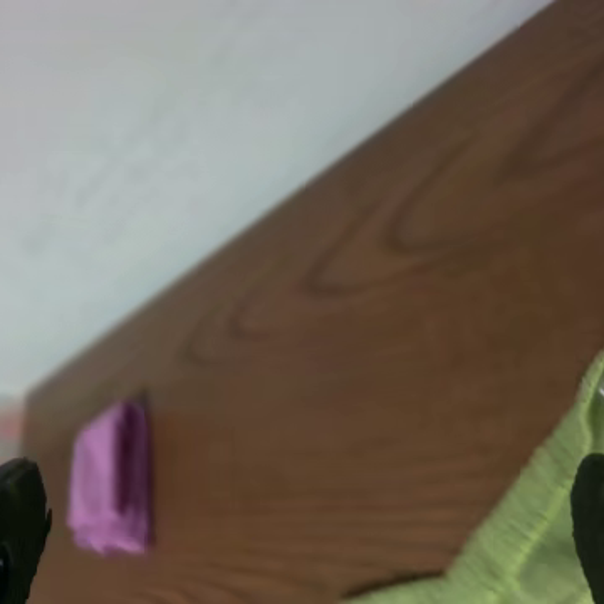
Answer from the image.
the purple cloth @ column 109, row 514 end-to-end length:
15.5 cm.
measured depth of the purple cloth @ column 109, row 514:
56.3 cm.
